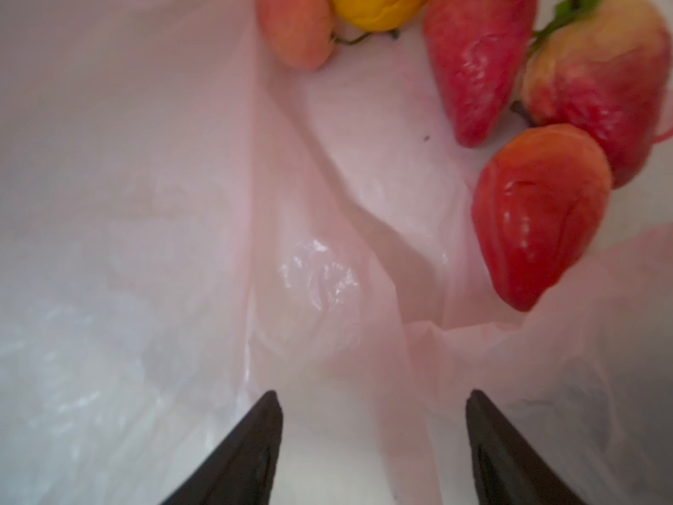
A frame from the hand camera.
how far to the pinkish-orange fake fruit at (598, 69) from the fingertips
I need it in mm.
~152 millimeters
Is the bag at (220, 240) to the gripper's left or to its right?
left
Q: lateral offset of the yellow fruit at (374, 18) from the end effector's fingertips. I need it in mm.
right by 3 millimeters
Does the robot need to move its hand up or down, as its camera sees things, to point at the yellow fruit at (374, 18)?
up
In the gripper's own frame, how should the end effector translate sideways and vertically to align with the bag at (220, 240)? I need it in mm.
left by 77 millimeters, up by 24 millimeters
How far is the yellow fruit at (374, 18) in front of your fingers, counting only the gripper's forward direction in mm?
~124 millimeters
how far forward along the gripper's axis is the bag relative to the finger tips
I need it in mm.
~70 millimeters
